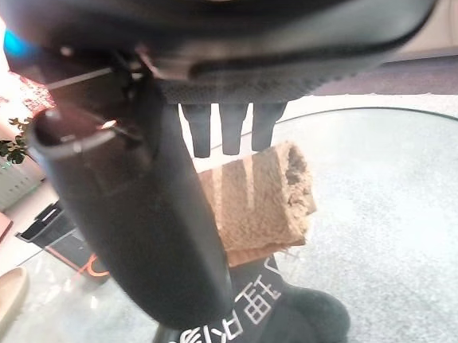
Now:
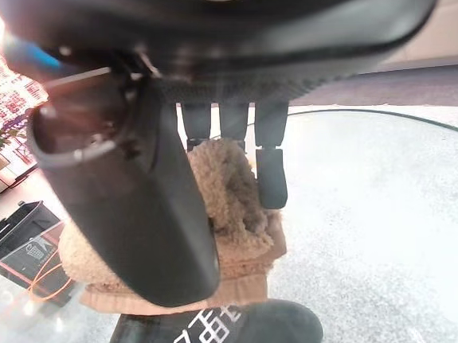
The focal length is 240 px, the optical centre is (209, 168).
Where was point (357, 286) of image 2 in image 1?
[388, 280]
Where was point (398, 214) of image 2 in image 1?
[436, 210]
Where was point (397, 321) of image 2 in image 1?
[428, 316]
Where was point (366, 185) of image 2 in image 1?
[402, 179]
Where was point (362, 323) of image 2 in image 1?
[391, 316]
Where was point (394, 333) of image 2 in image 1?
[424, 327]
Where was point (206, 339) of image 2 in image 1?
[250, 312]
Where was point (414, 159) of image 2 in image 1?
[457, 153]
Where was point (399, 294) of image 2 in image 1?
[431, 290]
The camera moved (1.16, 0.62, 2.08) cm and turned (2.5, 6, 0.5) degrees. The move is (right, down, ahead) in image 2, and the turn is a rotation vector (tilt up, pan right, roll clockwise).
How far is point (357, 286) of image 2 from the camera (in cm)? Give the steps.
In image 1: (388, 280)
Lens distortion: small
Corrected for the turn = (388, 280) rotated by (-2.5, -6, -0.5) degrees = (356, 283)
Parallax in y = 283 - 286 = -3 px, too small to triangulate
Depth ≈ 43.8 cm
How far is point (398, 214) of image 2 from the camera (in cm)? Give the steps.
In image 1: (436, 210)
Lens distortion: small
Corrected for the turn = (436, 210) rotated by (-2.5, -6, -0.5) degrees = (394, 215)
Parallax in x = 394 - 398 = -4 px, too small to triangulate
Depth ≈ 50.1 cm
